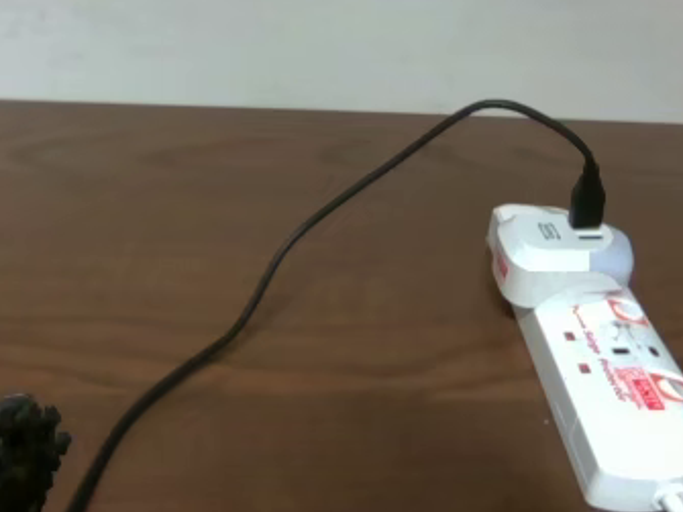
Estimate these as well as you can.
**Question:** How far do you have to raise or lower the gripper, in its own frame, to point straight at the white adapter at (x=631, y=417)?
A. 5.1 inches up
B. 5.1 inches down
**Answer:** B

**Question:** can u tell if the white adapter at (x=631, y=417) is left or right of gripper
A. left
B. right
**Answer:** B

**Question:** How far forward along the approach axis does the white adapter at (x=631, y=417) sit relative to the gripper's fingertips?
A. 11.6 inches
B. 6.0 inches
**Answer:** B

